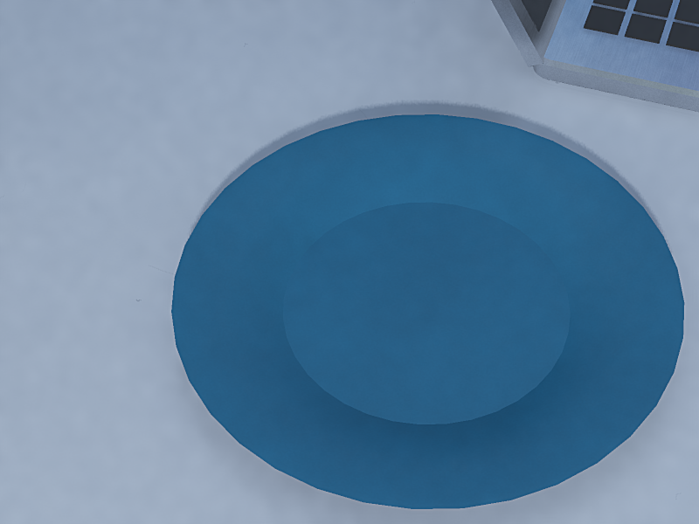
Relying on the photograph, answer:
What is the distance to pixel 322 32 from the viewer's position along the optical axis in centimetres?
70.4

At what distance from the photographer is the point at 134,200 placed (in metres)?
0.635

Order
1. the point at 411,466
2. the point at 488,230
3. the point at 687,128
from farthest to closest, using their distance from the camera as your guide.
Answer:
the point at 687,128, the point at 488,230, the point at 411,466

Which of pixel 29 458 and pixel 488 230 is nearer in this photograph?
pixel 29 458

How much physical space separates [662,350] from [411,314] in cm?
9.8

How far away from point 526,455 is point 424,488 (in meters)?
0.040

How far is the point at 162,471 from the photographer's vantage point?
1.789 feet

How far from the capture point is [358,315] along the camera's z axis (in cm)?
58.6

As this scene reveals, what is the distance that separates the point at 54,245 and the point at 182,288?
6.9 cm

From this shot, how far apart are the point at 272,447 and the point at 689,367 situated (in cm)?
16.4

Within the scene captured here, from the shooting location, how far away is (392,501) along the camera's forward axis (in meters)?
0.518

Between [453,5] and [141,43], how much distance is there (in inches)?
5.89

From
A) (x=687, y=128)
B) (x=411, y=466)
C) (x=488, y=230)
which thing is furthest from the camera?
(x=687, y=128)

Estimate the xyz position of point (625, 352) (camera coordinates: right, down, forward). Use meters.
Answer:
(0.104, 0.034, 0.562)

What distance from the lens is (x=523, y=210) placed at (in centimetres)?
61.7

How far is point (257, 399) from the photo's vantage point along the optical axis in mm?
551

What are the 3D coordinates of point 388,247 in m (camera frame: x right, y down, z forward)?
(0.016, -0.006, 0.609)

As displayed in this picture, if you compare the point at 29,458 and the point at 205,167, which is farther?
the point at 205,167

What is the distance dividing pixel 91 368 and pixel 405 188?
0.497 ft

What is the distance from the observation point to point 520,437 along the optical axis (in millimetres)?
539

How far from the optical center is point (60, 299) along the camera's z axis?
60.0cm

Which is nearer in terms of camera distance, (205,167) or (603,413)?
(603,413)

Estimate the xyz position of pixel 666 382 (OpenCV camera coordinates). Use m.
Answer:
(0.116, 0.044, 0.550)
